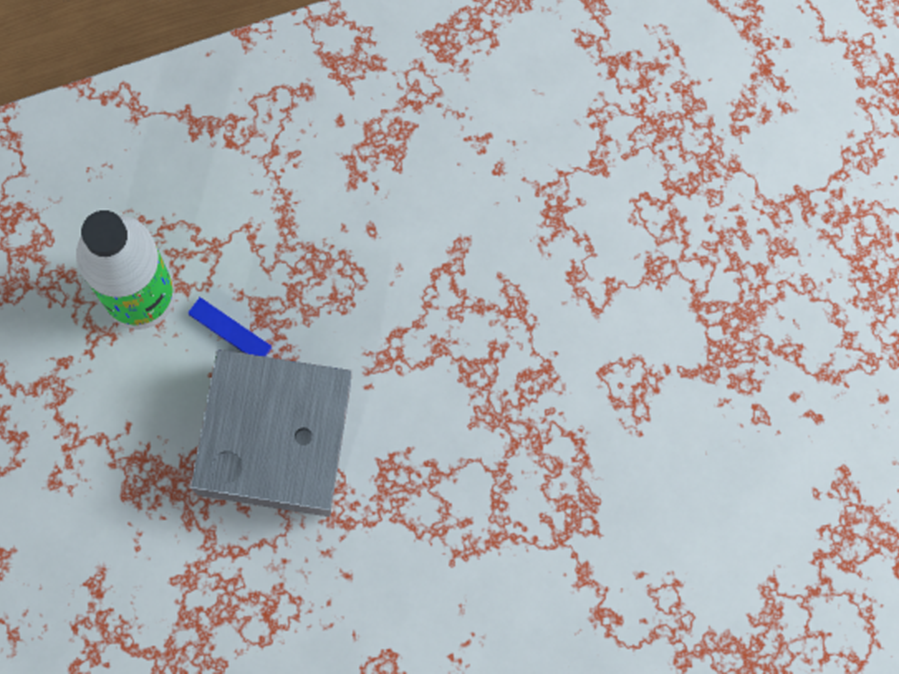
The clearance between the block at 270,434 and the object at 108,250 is 2.4 inches.
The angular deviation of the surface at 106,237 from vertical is 90°.
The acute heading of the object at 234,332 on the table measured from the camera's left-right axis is 33°.
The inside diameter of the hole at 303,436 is 0.5 inches.
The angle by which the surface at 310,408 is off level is 0°.
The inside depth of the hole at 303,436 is 0.5 inches.
